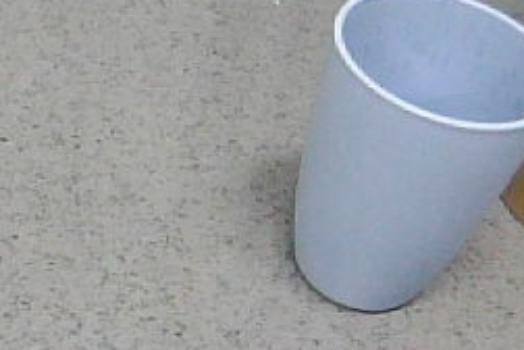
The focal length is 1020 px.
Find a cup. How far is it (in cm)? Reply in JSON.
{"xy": [441, 92], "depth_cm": 39.0}
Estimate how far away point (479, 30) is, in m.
0.37
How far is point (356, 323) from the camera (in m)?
0.40
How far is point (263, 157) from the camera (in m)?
0.46
